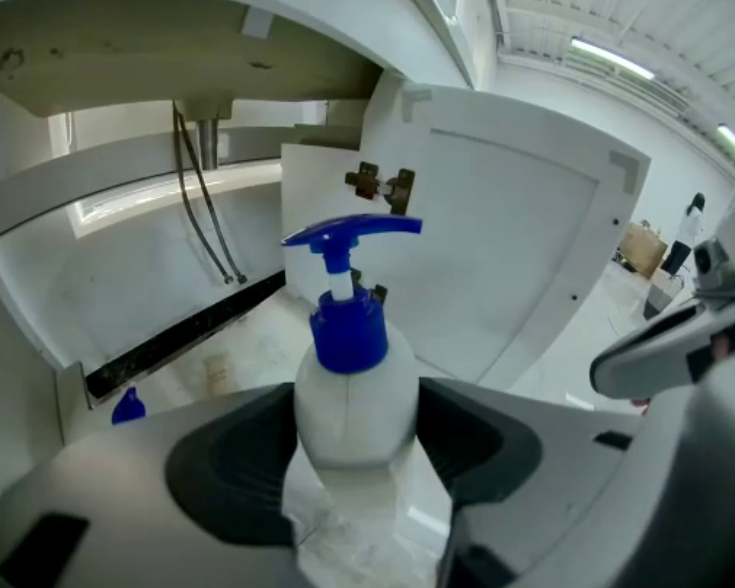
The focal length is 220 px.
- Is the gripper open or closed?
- The gripper is closed around a bottle.
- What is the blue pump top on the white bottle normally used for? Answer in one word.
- Dispensing
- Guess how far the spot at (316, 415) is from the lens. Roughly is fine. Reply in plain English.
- It's 0.07 m away.
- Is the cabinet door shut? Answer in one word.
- No
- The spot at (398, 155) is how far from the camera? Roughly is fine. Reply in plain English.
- The camera is 0.24 m from the spot at (398, 155).
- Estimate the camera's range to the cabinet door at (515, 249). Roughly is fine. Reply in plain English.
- About 0.23 m from the camera.
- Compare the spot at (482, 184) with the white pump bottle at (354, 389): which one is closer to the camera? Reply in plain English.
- I'd say the white pump bottle at (354, 389).
